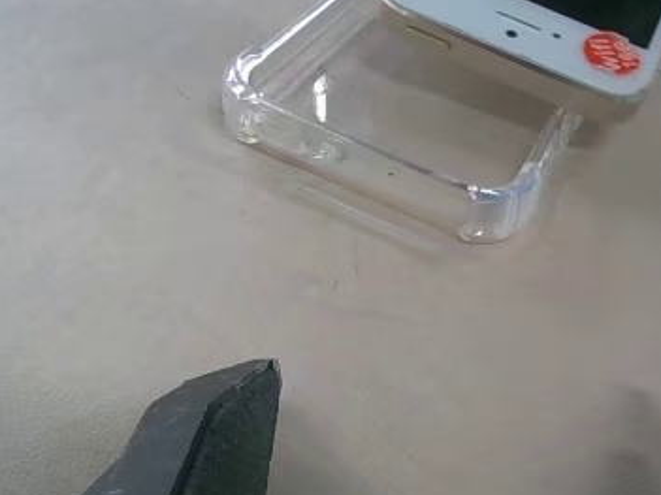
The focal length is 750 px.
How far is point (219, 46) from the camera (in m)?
0.148
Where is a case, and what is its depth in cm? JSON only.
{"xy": [353, 100], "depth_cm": 14.3}
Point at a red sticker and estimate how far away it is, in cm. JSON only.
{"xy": [609, 49], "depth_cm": 13.6}
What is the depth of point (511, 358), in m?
0.114
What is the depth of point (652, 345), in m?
0.118
